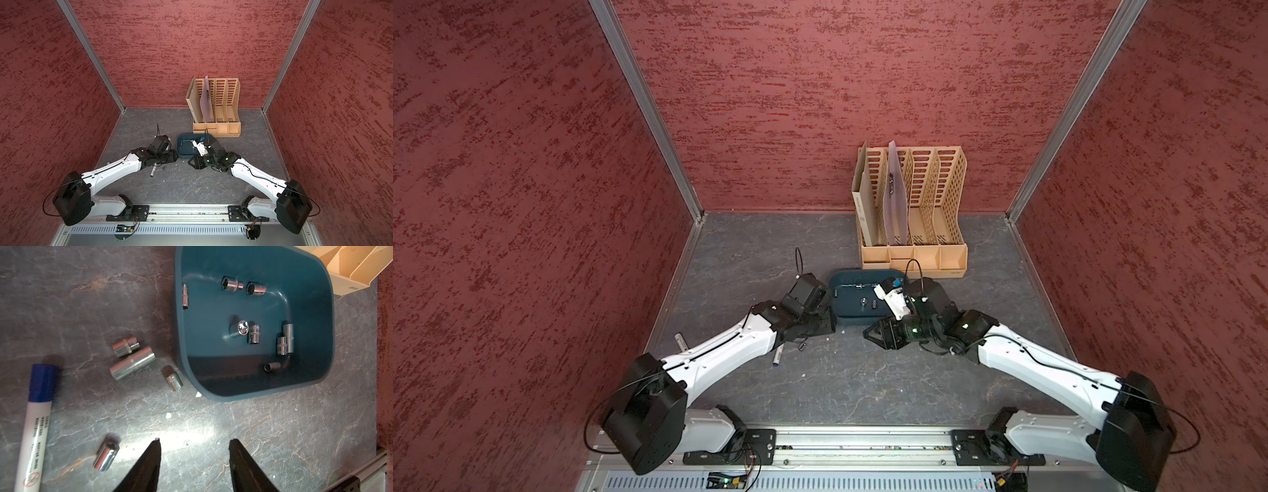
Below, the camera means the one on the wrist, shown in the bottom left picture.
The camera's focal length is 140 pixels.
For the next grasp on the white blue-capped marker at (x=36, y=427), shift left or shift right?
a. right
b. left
b
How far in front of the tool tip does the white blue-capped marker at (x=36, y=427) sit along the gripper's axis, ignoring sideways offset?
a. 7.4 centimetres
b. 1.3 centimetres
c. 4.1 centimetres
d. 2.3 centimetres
d
